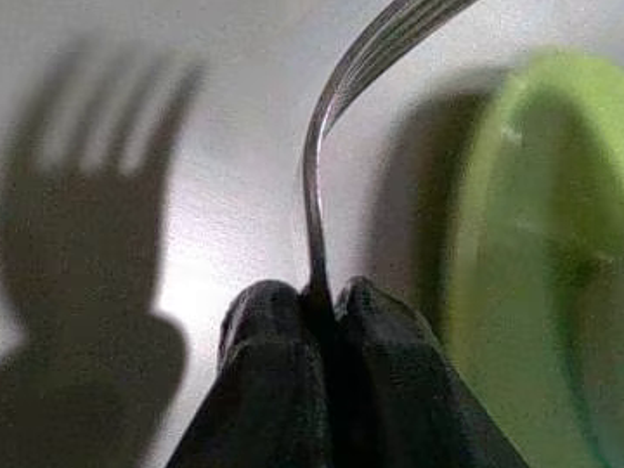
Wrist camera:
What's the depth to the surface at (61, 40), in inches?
Estimated at 4.2 inches.

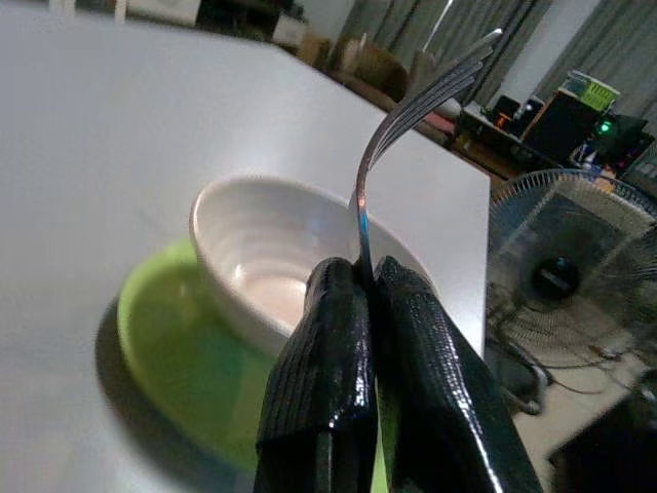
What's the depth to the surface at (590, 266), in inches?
Estimated at 35.2 inches.

